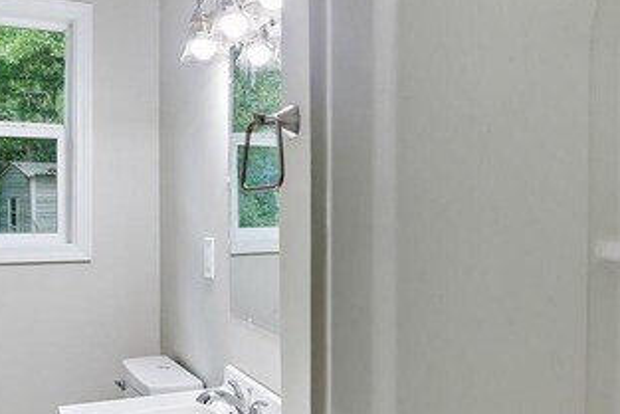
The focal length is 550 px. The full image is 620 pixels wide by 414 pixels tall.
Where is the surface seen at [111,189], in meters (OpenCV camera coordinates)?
(-0.70, -0.06, 1.94)

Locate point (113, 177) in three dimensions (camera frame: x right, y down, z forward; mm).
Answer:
(-691, -99, 1944)

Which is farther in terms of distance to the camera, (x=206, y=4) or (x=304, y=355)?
(x=206, y=4)

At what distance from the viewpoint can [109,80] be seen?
1938 millimetres

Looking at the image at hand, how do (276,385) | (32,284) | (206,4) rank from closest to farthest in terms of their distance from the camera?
(276,385)
(206,4)
(32,284)

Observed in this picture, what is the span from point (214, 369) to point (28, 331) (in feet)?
2.42

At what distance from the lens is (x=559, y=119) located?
76 cm

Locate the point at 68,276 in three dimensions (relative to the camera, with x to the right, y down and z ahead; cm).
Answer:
(-83, 24, 187)

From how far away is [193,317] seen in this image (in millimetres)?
1676

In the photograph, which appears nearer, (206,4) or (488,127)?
(488,127)

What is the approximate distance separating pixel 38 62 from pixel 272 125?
156 cm

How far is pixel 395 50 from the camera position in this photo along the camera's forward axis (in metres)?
0.66

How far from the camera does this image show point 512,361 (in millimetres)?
709

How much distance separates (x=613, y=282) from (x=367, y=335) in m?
0.42

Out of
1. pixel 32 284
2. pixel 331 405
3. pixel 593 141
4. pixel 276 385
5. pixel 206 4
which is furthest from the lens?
pixel 32 284

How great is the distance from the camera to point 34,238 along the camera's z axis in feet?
6.18

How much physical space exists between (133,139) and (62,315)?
66 centimetres

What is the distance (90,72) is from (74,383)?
1.07 m

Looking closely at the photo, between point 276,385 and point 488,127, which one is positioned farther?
point 276,385

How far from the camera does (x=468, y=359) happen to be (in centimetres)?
68

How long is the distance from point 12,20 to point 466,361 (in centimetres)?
187

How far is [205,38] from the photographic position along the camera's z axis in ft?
4.65

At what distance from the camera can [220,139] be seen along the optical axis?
4.80 ft
